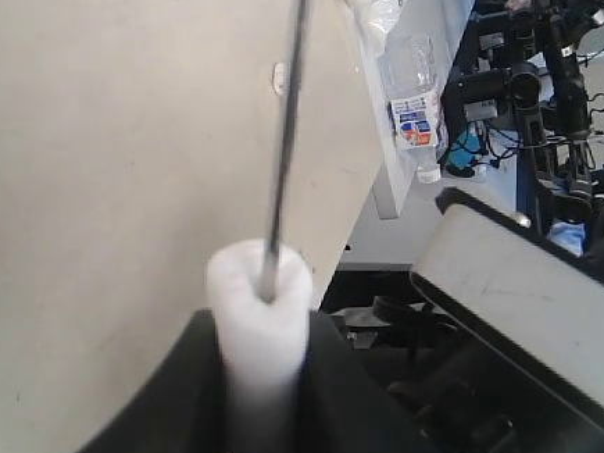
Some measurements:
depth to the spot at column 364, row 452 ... 77 mm
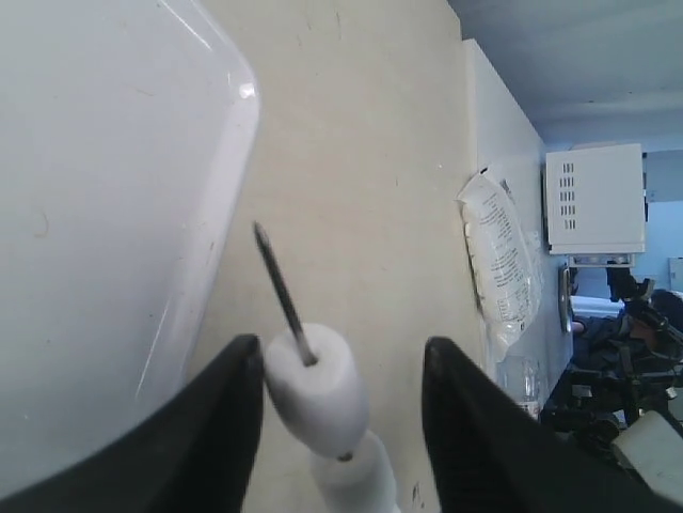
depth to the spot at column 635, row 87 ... 1454 mm
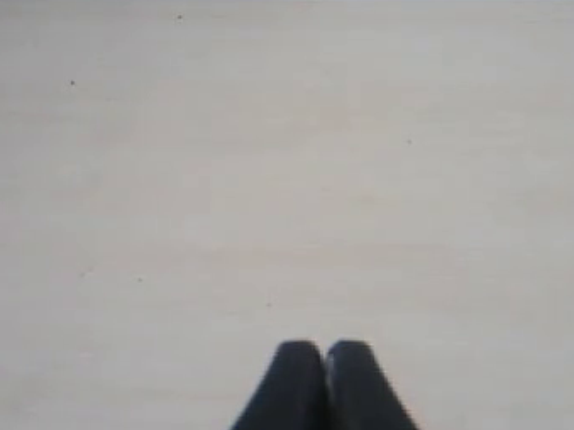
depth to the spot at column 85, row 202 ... 453 mm
